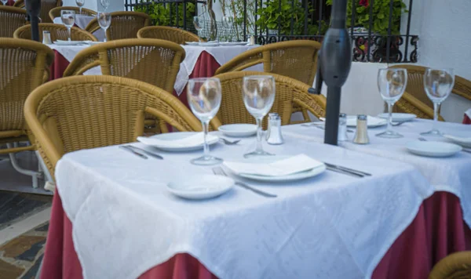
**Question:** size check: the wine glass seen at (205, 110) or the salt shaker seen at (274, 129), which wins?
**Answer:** wine glass

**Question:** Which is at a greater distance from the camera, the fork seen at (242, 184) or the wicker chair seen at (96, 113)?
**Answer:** wicker chair

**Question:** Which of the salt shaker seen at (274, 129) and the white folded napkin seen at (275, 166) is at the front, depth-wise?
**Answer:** white folded napkin

